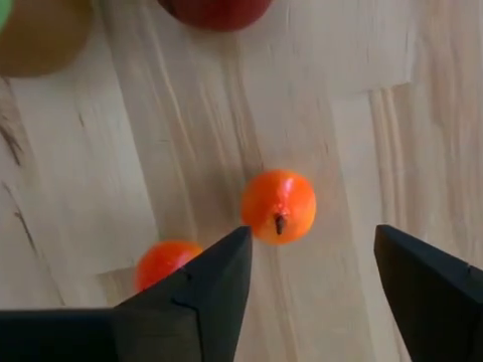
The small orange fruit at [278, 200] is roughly 0.031 metres across.
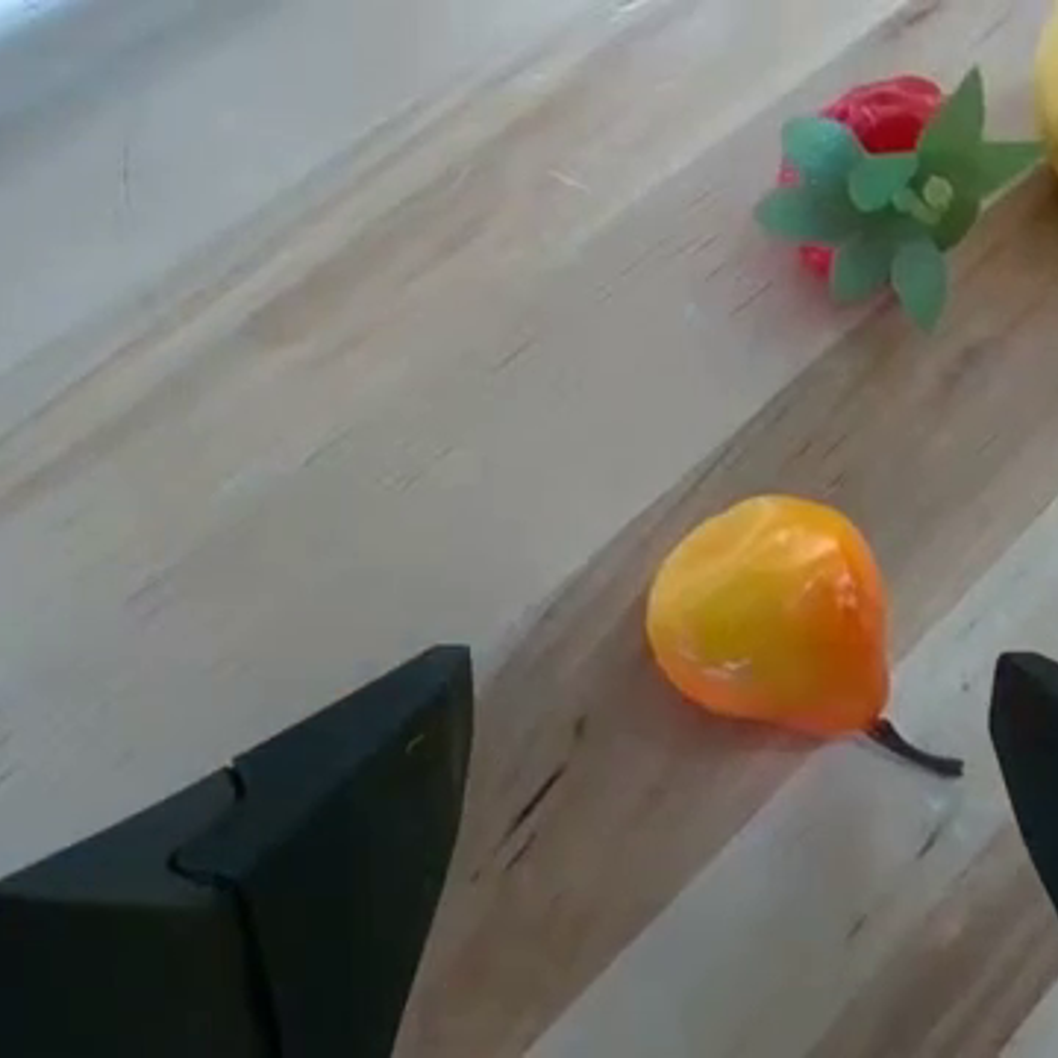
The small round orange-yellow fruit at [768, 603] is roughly 0.030 metres across.
